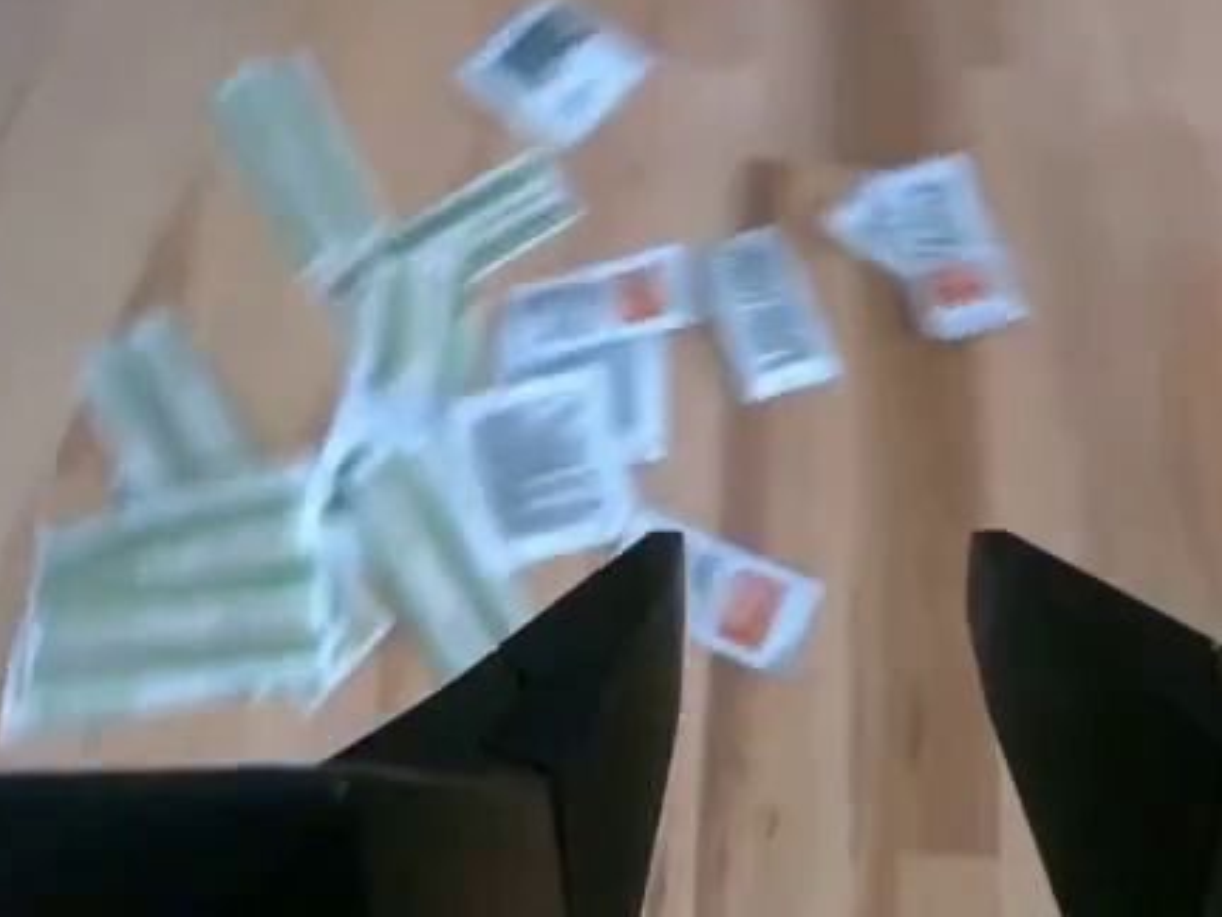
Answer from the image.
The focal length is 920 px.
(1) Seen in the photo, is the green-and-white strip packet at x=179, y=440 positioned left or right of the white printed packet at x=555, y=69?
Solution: Left.
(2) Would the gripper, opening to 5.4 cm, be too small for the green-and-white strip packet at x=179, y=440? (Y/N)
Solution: N.
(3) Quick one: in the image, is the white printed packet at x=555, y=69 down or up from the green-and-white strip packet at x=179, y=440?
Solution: Up.
